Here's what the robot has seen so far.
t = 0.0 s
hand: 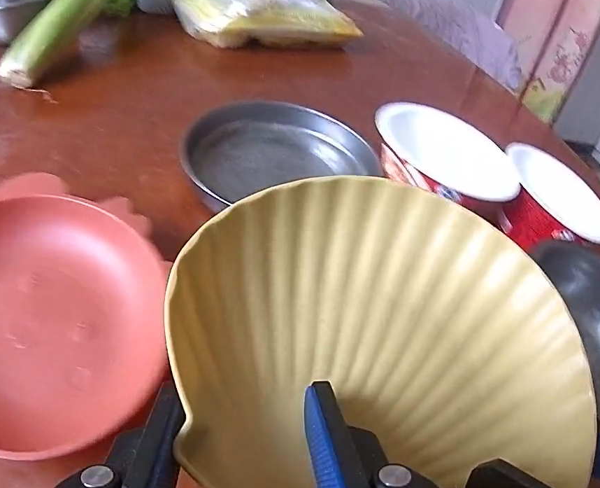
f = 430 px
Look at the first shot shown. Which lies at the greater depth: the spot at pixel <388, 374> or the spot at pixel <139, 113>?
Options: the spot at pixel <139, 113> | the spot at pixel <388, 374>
the spot at pixel <139, 113>
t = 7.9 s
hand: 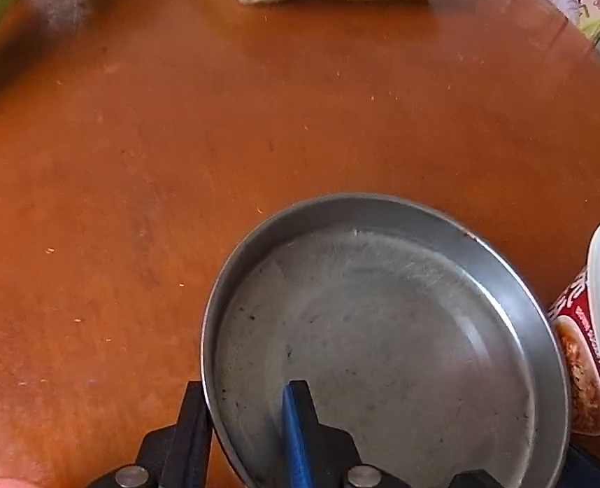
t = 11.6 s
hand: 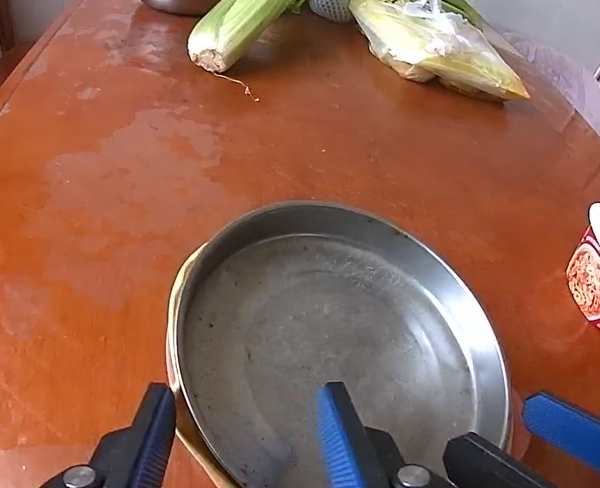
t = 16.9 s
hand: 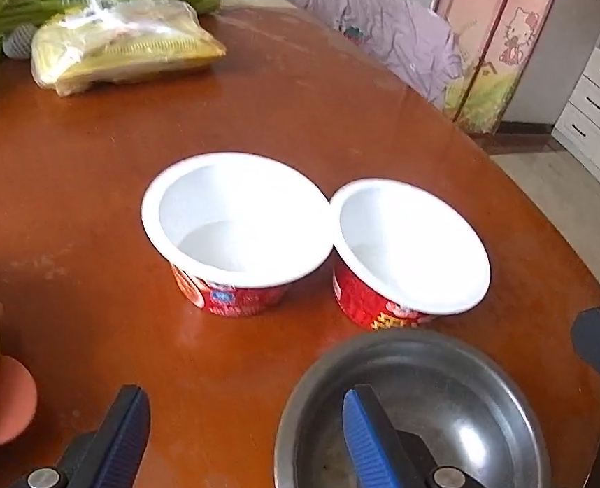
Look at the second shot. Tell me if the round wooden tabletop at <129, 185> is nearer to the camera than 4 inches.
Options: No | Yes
No
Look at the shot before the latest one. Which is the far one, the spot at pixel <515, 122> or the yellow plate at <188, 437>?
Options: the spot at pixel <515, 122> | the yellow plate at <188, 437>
the spot at pixel <515, 122>
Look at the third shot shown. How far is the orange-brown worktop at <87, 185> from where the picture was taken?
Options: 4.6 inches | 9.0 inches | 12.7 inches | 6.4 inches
9.0 inches
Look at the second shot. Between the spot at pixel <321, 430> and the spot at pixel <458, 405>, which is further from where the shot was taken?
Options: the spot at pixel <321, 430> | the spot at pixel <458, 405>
the spot at pixel <458, 405>
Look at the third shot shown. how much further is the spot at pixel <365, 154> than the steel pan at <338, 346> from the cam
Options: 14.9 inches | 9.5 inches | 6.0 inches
6.0 inches
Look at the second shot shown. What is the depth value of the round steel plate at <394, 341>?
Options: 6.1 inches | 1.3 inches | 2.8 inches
6.1 inches
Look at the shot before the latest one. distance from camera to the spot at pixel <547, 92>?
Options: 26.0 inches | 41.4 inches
26.0 inches
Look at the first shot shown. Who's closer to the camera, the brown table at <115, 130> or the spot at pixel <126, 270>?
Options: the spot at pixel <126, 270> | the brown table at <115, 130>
the spot at pixel <126, 270>
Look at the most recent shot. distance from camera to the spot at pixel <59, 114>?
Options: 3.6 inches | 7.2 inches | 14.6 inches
14.6 inches
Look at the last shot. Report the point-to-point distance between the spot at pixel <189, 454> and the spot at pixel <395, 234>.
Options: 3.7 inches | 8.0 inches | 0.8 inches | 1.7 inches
8.0 inches
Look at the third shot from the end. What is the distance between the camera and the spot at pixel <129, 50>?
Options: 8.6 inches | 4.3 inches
8.6 inches
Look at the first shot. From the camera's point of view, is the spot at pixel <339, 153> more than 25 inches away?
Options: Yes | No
No
